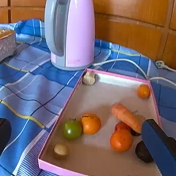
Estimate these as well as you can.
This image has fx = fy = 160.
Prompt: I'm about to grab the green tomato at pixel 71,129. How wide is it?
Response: approx. 1.3 inches

